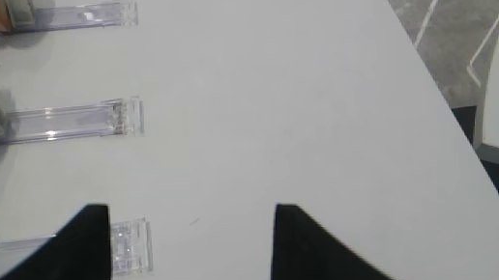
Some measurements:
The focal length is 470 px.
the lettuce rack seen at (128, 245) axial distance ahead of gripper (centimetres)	18.8
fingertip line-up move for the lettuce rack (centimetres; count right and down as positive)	-4.5, 13.3
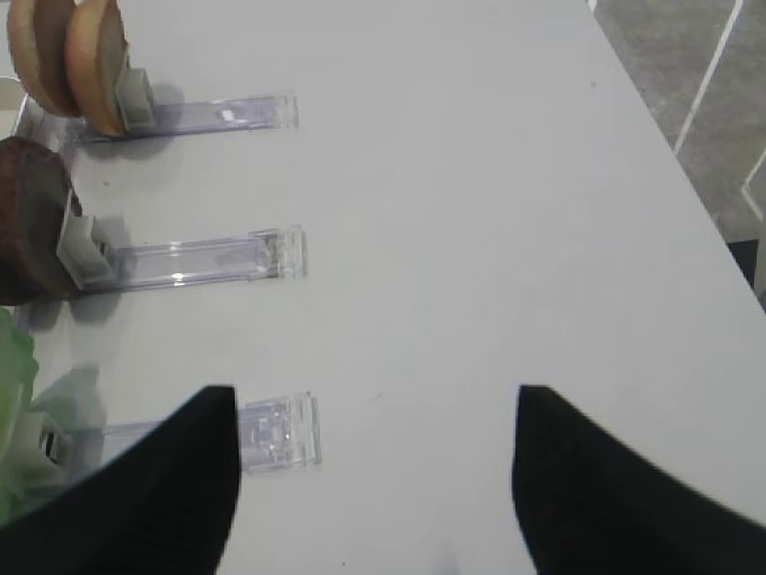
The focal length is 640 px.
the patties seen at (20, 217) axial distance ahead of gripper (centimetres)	22.0
